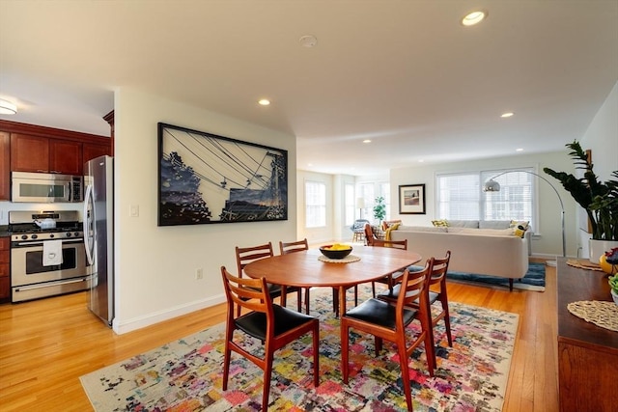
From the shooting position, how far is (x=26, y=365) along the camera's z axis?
7.35ft

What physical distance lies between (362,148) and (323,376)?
4380 mm

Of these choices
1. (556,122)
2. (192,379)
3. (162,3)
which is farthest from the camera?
(556,122)

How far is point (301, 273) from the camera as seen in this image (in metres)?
2.03

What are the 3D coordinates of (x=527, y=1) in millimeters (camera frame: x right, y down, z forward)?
(1225, -1146, 1604)

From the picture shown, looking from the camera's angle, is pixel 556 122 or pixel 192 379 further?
pixel 556 122

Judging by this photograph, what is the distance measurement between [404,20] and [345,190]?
8.23 meters

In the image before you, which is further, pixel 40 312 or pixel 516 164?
pixel 516 164

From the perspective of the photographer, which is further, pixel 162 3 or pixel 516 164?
pixel 516 164

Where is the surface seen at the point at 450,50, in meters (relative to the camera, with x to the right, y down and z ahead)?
(1.04, -1.15, 2.11)

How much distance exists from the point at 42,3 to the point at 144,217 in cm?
184

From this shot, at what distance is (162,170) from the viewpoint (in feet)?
9.86

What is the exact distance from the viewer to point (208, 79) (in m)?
2.58

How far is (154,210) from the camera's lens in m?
2.99

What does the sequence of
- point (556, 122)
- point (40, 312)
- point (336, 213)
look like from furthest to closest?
point (336, 213) → point (556, 122) → point (40, 312)

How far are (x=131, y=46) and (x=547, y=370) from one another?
12.4 feet

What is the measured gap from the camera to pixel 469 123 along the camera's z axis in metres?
3.98

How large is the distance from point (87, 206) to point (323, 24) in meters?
3.13

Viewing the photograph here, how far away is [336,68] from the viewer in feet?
7.82

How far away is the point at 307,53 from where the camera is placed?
214cm

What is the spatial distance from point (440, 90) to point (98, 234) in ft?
12.5

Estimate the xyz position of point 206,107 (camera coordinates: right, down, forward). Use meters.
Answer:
(-1.19, -1.14, 3.32)

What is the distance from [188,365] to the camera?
86.4 inches
